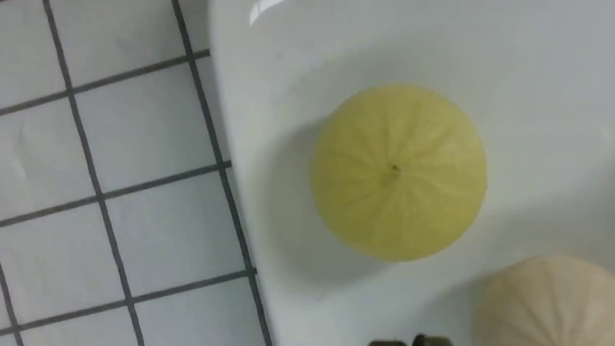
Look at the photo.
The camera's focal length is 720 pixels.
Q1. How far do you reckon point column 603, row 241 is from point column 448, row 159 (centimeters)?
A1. 6.6 centimeters

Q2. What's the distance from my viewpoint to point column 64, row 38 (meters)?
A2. 0.277 meters

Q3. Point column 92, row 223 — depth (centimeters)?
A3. 27.6 centimeters

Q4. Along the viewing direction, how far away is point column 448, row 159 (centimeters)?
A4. 20.4 centimeters

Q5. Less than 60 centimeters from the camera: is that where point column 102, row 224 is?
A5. yes

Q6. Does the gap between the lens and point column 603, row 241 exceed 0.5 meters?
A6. no

